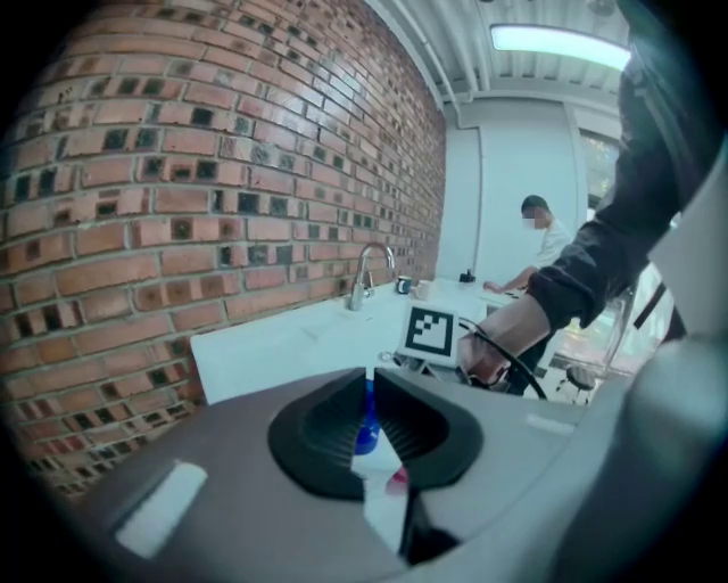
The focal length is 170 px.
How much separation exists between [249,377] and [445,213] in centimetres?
190.8

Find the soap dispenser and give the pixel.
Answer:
[367, 424]

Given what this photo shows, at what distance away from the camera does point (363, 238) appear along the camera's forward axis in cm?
69.1

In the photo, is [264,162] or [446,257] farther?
[446,257]

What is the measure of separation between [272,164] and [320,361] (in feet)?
1.62

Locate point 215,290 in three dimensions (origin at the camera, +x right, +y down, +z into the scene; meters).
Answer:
(-0.333, 0.009, 0.313)

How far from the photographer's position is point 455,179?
1.45 meters

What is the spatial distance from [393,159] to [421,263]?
0.80m

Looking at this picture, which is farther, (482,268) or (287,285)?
(482,268)

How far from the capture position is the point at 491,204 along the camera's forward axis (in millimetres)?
1297

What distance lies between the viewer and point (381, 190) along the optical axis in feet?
2.35

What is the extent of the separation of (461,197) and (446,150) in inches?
21.75

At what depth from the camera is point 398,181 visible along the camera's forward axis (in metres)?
0.81

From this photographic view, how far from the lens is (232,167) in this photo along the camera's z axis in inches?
10.74

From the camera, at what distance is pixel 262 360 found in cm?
32.2

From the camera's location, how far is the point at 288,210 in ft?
1.35

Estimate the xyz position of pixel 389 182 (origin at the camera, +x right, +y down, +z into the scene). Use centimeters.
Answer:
(12.1, -50.3, 74.9)

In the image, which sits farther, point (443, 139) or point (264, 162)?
point (443, 139)
